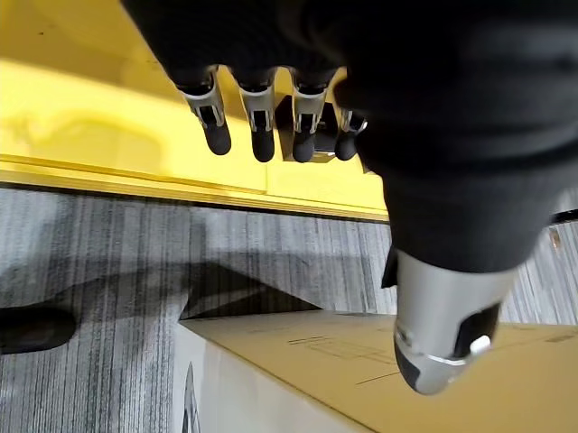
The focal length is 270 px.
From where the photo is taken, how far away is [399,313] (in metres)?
0.08

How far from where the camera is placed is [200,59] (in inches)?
3.08

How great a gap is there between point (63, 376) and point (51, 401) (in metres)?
0.04

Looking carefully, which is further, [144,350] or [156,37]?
[144,350]

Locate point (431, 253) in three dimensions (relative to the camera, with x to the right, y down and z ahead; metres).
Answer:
(0.033, 0.007, 0.066)

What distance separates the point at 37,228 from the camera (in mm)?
455

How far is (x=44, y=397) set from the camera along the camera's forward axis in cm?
41.5

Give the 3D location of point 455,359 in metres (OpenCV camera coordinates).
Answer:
(0.047, 0.040, 0.080)

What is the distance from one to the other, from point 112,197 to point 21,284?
191 millimetres

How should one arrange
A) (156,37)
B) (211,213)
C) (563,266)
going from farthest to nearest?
(563,266) > (211,213) > (156,37)

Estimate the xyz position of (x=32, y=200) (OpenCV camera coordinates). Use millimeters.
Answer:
(-445, -39, 462)

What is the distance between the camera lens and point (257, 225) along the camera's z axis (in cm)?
61.2

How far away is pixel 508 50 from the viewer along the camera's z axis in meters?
0.04

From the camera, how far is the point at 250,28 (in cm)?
6.7

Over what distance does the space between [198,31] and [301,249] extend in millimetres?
583

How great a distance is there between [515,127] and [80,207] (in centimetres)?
60.9

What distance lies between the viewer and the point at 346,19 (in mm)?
54

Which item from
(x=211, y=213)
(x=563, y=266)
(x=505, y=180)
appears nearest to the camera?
(x=505, y=180)

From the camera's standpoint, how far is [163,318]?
0.50 meters

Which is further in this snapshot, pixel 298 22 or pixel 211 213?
pixel 211 213

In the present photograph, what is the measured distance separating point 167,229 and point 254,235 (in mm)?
173

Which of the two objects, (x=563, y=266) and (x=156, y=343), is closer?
(x=156, y=343)

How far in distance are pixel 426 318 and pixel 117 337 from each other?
0.54m
